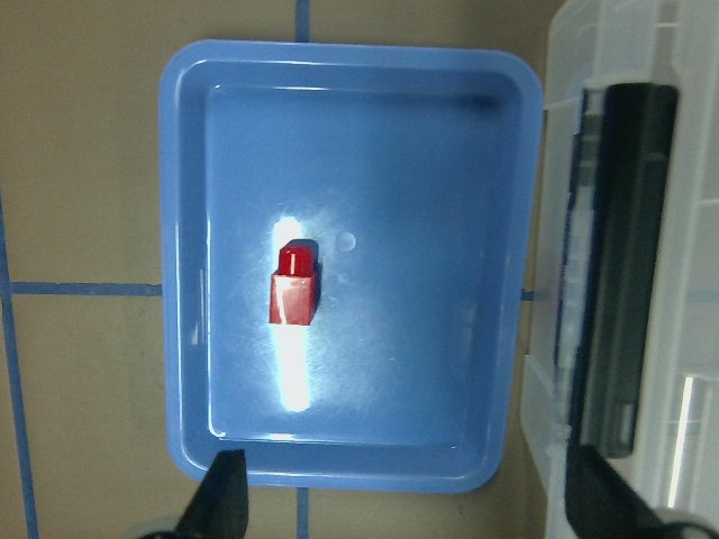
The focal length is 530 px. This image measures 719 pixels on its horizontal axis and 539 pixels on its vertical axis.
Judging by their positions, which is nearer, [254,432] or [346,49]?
[346,49]

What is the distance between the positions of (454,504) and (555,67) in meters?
0.38

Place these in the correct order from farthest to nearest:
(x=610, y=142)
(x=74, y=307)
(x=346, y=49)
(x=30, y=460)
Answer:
(x=30, y=460), (x=74, y=307), (x=346, y=49), (x=610, y=142)

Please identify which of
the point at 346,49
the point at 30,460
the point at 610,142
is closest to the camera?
the point at 610,142

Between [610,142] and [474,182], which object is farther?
[474,182]

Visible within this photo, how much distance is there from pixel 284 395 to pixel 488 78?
295 millimetres

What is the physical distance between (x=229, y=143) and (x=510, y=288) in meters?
0.24

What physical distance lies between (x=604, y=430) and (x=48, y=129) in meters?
0.42

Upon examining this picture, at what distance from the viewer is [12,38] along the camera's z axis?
0.38 metres

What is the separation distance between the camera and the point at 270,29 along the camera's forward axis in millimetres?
377

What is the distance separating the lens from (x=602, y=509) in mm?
118

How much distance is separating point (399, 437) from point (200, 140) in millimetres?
290

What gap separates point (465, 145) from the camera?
393 mm

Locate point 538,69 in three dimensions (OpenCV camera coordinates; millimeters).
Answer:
(123, -145, 382)

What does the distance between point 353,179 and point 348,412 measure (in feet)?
0.65

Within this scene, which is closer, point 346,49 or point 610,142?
point 610,142

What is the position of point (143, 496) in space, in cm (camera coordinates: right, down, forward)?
(-20.3, 20.6, 47.2)

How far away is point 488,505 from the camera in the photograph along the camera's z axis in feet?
1.56

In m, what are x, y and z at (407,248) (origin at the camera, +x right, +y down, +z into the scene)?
(0.030, -0.016, 0.414)

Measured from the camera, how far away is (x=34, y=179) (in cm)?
40.6

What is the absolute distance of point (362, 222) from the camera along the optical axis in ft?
1.34

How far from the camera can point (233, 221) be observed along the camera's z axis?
40.9cm

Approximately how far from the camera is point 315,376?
44.0 centimetres
